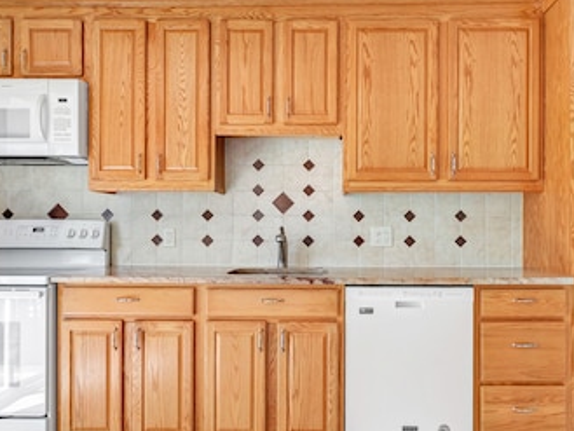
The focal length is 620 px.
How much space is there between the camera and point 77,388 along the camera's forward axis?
296 cm

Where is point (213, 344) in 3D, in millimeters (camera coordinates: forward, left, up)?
(2914, 338, -605)

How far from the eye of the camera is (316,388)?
9.39 feet

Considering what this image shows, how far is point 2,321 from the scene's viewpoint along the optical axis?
290cm

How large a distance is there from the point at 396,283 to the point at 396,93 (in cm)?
99

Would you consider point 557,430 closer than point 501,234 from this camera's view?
Yes

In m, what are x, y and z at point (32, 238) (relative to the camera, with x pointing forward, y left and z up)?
(3.48, 1.39, -0.13)

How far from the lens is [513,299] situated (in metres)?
2.80

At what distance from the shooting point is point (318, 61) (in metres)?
3.21

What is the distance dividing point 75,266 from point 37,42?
1.19m

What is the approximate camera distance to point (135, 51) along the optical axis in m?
3.28

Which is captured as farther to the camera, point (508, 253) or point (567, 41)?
point (508, 253)

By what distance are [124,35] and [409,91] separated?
1494mm

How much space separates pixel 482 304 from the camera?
2.81 m

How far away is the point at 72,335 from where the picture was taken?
2.97m

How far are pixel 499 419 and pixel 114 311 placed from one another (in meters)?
1.86

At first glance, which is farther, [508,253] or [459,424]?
[508,253]

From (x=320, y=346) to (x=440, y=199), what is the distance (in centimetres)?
117

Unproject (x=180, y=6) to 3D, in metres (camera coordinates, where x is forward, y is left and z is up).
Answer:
(3.27, 0.54, 1.08)

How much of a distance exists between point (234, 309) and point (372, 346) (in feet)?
2.18

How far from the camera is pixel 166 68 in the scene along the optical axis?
3266mm
